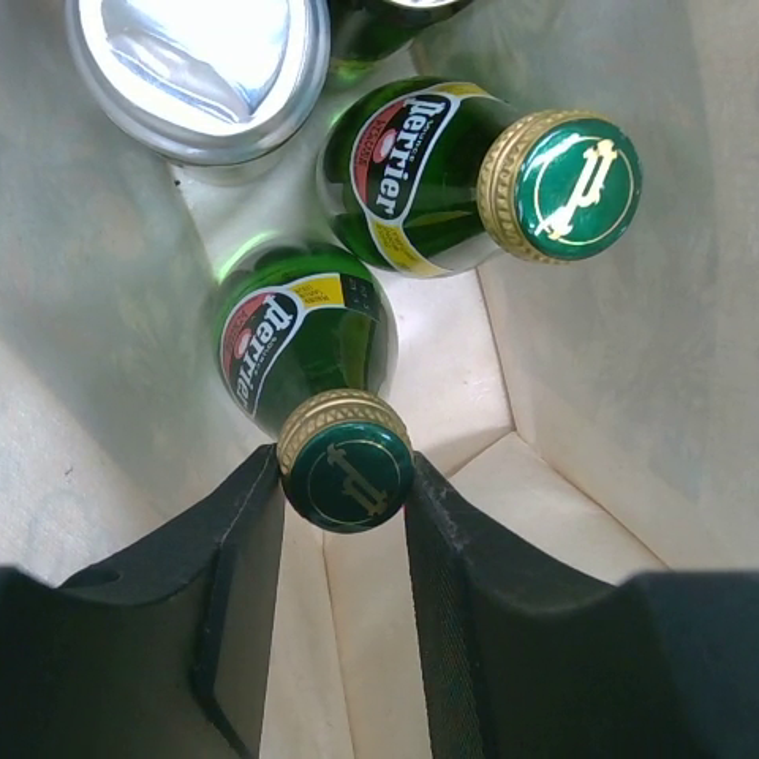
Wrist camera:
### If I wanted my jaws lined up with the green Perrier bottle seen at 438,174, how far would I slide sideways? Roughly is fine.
24 mm right

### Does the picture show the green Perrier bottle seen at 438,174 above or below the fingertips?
above

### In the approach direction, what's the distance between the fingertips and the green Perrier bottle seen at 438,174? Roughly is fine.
56 mm

